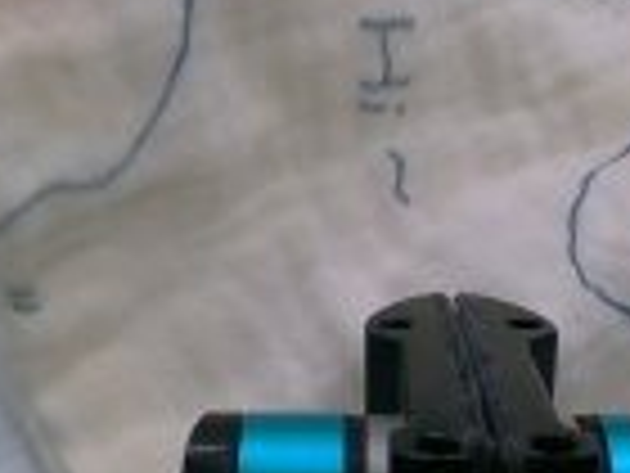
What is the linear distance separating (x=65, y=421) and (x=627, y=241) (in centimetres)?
6.7

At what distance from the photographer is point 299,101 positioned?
12.7 centimetres

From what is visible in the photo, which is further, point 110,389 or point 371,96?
point 371,96

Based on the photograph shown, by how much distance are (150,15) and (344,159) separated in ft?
0.097

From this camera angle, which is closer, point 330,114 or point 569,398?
point 569,398

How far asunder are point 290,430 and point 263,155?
47mm

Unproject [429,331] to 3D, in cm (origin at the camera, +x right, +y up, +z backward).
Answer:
(1.1, -0.9, -9.5)

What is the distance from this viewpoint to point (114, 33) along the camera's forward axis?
0.112 meters

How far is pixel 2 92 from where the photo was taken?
105 millimetres

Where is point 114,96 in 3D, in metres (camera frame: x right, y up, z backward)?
(-0.022, 0.015, -0.111)

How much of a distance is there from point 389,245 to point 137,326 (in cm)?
3.2

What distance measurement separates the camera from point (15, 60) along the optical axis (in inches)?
4.18

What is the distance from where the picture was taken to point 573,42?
14.7 centimetres

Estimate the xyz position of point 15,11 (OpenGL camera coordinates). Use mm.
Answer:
(-32, 24, -107)

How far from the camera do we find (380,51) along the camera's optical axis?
0.443ft

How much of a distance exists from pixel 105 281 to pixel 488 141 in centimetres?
5.5

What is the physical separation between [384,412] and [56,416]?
0.035 meters

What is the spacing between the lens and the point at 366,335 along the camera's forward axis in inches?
3.77

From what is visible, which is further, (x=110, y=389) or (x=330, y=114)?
(x=330, y=114)

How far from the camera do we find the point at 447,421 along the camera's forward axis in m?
0.080

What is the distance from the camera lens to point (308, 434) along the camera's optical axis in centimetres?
8.3
